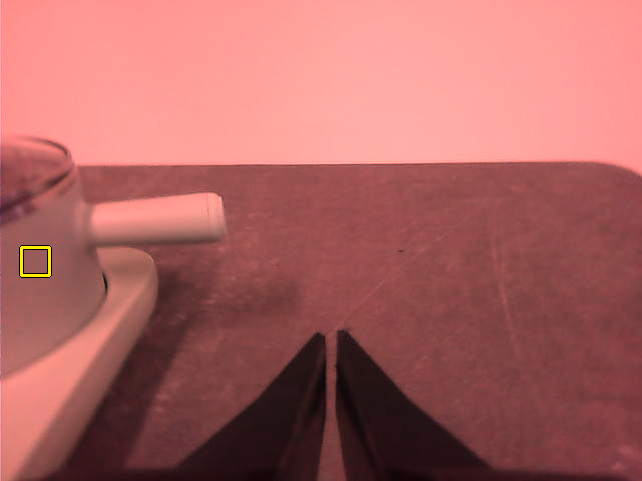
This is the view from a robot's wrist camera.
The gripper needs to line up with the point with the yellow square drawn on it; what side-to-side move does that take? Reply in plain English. Measured sideways from the fingers, the position of the point with the yellow square drawn on it is 154 millimetres to the left.
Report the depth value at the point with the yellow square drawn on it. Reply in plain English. The point with the yellow square drawn on it lies at roughly 237 millimetres from the camera.
